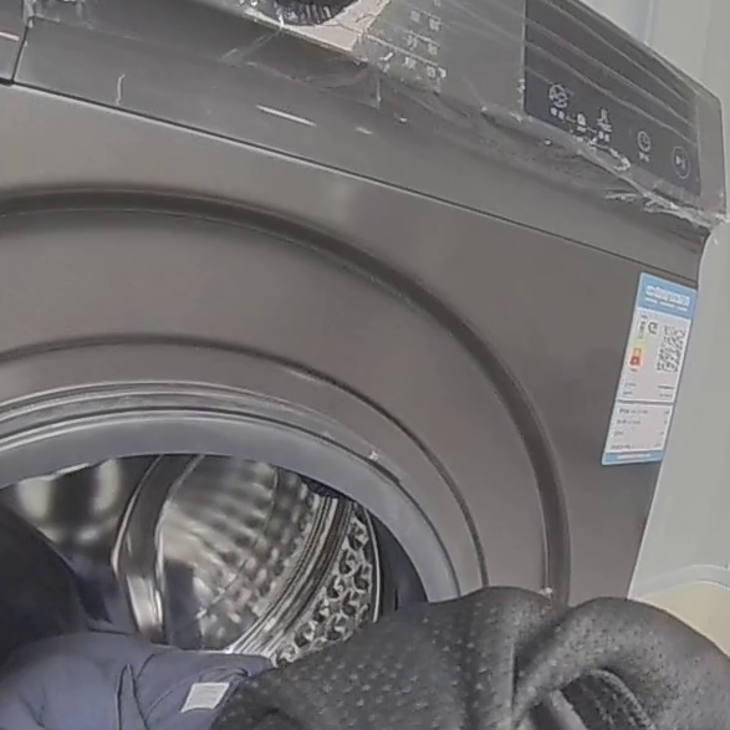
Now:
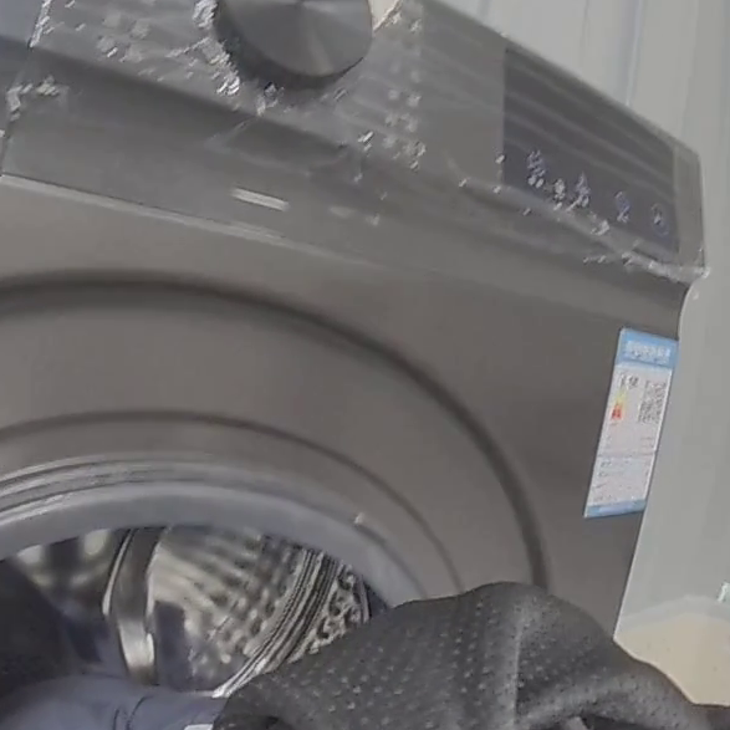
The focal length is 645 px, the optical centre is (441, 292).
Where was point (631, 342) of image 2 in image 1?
[650, 287]
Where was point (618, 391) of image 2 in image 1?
[637, 336]
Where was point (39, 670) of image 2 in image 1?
[45, 627]
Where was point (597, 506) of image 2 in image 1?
[615, 455]
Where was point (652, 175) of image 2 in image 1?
[673, 117]
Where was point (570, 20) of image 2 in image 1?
out of view
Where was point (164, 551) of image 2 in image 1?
[175, 506]
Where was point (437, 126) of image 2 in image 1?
[458, 51]
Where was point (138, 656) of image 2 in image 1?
[147, 614]
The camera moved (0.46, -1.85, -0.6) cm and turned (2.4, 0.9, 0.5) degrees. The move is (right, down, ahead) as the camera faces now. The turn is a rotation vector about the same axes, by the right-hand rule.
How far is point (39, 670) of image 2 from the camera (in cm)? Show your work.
Same point in image 1: (45, 627)
Lens distortion: too large to triangulate
Depth by eye ≈ 43.8 cm
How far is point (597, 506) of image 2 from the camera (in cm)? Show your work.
Same point in image 1: (615, 455)
Lens distortion: too large to triangulate
Depth by eye ≈ 36.8 cm
